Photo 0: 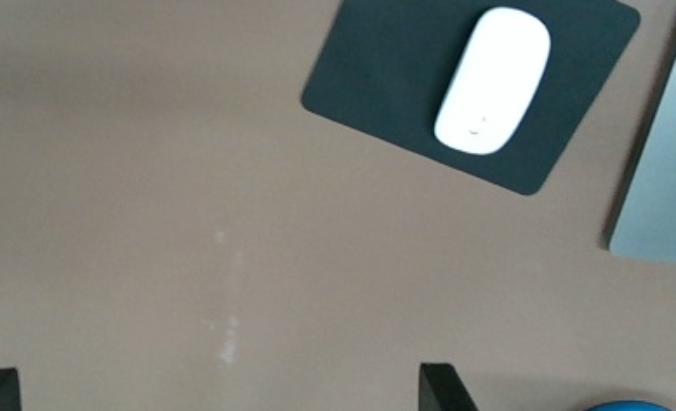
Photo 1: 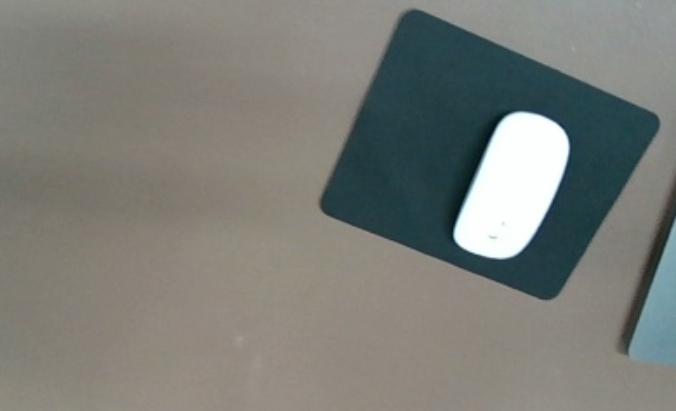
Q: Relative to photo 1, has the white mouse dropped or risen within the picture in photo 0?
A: risen
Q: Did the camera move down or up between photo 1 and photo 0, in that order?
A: down
